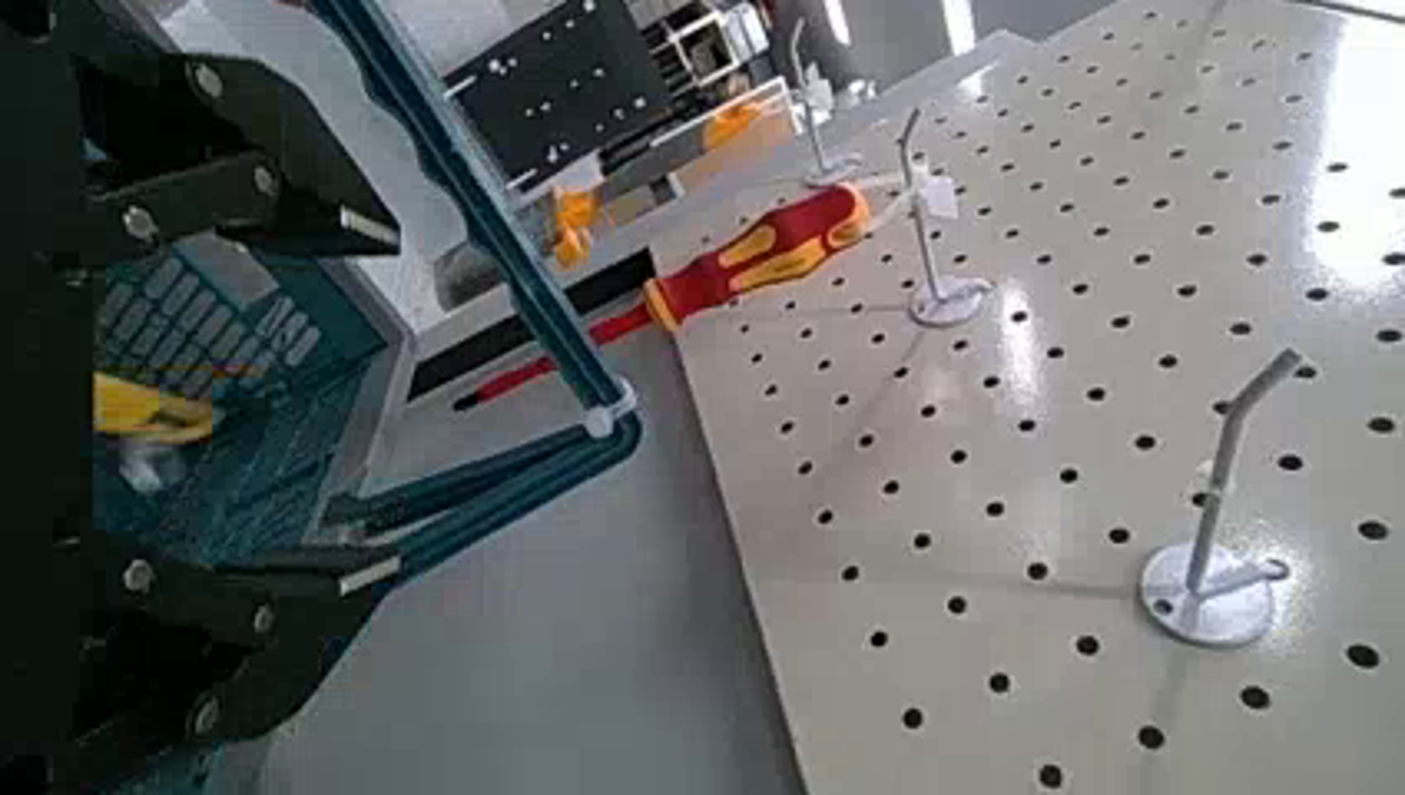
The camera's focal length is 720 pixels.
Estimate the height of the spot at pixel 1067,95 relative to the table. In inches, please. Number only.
1.2
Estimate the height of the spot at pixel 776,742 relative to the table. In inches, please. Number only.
0.0
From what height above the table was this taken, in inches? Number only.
10.3
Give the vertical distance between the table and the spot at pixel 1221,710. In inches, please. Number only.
1.1
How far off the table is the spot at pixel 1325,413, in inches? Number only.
1.2
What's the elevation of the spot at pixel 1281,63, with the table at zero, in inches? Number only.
1.2
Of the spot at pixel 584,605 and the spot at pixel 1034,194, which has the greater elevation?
spot at pixel 1034,194
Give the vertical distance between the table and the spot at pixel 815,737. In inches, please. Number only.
1.1
